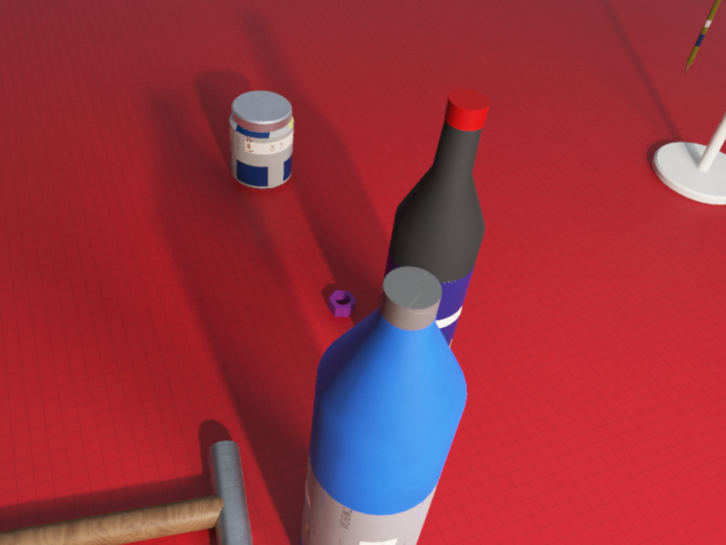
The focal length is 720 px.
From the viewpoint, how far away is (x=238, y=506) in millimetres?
571

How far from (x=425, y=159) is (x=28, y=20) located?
26.75 inches

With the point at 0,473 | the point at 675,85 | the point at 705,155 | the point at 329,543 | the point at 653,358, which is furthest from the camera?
the point at 675,85

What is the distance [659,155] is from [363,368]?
799mm

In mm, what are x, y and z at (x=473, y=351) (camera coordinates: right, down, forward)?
(115, 82, 744)

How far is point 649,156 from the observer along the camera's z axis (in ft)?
3.423

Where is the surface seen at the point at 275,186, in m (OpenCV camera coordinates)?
(-0.110, -0.107, 0.895)

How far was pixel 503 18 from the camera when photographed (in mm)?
1324

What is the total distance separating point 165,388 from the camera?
67.2cm

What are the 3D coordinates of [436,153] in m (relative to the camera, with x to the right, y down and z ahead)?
(0.057, -0.091, 0.548)

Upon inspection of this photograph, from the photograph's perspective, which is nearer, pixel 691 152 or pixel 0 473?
pixel 0 473

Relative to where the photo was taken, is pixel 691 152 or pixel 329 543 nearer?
pixel 329 543

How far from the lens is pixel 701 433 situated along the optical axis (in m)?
0.700

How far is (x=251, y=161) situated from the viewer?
86.0 cm

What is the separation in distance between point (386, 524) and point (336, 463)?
64 millimetres

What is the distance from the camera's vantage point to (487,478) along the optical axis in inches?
25.22

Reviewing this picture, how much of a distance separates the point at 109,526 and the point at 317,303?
1.013 feet

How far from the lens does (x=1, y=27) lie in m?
1.110

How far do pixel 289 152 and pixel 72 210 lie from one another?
264 mm

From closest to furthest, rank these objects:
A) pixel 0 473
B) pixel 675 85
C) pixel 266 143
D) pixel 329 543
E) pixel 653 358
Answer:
1. pixel 329 543
2. pixel 0 473
3. pixel 653 358
4. pixel 266 143
5. pixel 675 85

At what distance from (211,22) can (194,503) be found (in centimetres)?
87.5

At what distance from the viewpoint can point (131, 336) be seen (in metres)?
0.711

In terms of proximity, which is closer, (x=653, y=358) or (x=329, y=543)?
(x=329, y=543)
